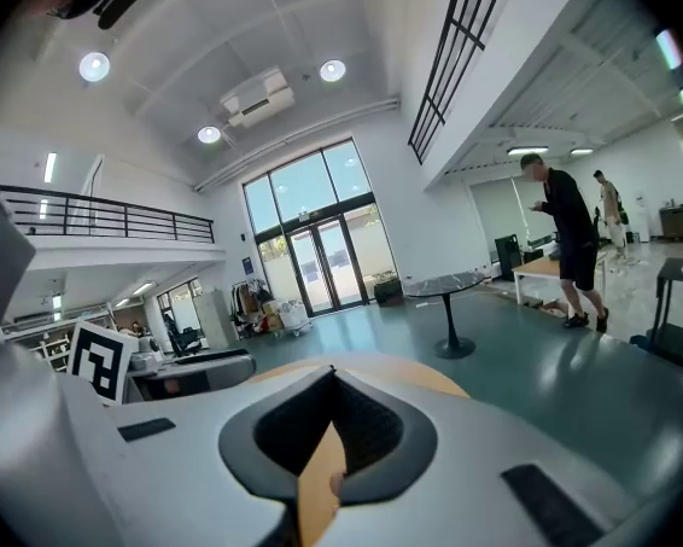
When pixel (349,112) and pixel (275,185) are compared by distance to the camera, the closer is pixel (349,112).
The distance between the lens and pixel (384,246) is 4.39 metres.
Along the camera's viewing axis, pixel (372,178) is 4.08 metres out.
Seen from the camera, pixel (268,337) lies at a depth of 4.02 metres.
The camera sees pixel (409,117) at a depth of 3.43 metres.
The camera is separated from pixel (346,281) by 4.60 metres.
